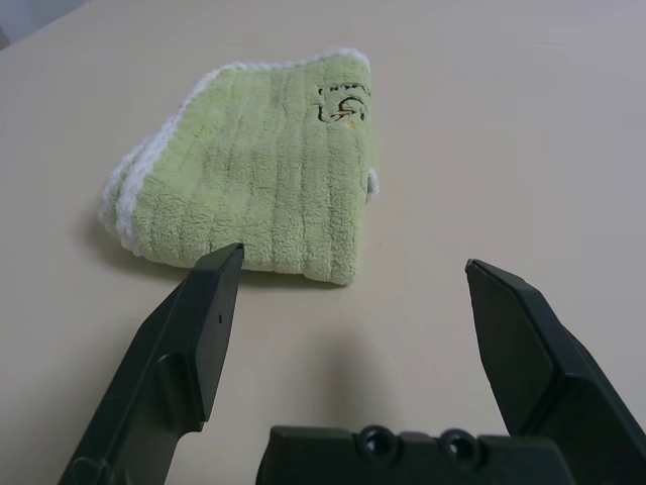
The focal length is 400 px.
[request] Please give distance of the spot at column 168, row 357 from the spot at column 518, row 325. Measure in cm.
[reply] Just about 7.9 cm.
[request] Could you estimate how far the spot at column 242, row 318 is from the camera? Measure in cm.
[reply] 18.4 cm, roughly.
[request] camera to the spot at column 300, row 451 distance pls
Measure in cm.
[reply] The spot at column 300, row 451 sits about 5.9 cm away.
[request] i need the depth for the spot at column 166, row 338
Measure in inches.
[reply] Roughly 3.2 in.
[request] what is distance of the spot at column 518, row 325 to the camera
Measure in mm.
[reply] Approximately 95 mm.
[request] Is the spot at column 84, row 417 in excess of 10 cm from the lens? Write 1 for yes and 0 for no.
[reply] 1
